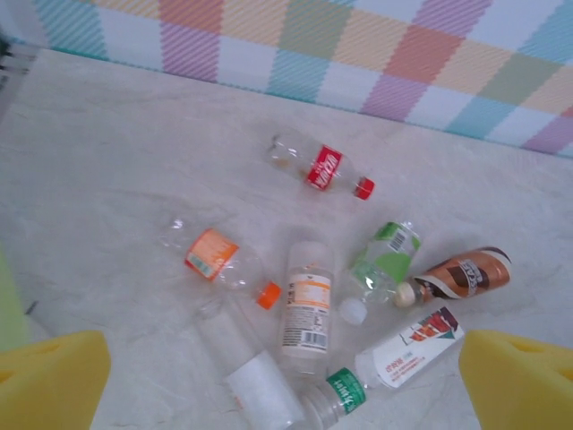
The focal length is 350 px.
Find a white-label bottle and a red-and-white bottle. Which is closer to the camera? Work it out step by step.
White-label bottle: pixel (305, 327), depth: about 37.7 cm
Red-and-white bottle: pixel (295, 152), depth: about 48.5 cm
Comparison: 37.7 < 48.5
Answer: white-label bottle
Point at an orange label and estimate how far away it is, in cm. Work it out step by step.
Location: (211, 250)
Edge pixels: (196, 270), (223, 236)
Size in the image = sqrt((223 - 196)^2 + (270 - 236)^2) = 43 px
Physical size: about 4.9 cm
Distance = focal length * physical size / size in the image = 350 * 4.9 / 43 = 39.9 cm
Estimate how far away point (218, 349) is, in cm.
39.9
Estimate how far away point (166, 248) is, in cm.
43.9
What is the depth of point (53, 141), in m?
0.47
